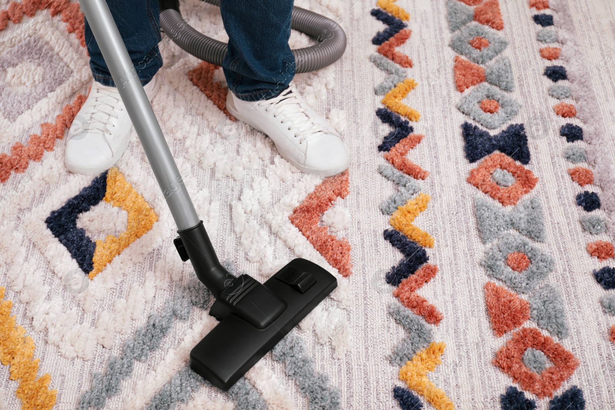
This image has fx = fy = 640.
Q1. what is distance of the vacuum hose connector at pixel (203, 259) to the camera
Measure in cm. Tell me briefly.
A1. Somewhere near 99.8 centimeters.

Q2. what is distance of the vacuum cleaner nozzle at pixel (248, 308) to the camera
Measure in cm. Tell me briefly.
A2. Somewhere near 98.5 centimeters.

Q3. what is distance of the white sneaker at pixel (295, 131) to the camera
Measure in cm. Tell me briefly.
A3. Somewhere near 121.7 centimeters.

